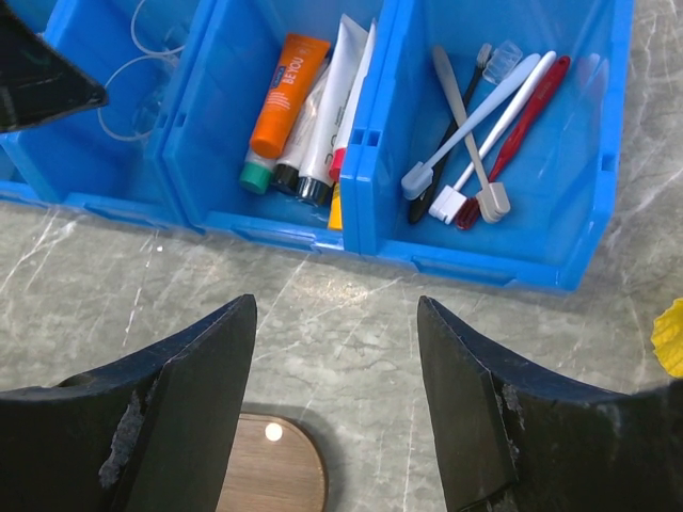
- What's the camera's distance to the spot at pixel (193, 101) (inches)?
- The spot at pixel (193, 101) sits about 12.6 inches away.
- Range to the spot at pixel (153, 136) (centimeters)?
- Estimated at 31.8 centimeters.
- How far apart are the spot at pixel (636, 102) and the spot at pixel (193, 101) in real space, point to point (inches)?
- I'd say 14.6 inches.
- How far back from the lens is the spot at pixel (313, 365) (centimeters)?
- 36.1 centimeters or so.
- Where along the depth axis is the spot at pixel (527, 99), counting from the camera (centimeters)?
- 37.1 centimeters or so.
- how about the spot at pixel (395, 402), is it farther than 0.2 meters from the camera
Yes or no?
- Yes.
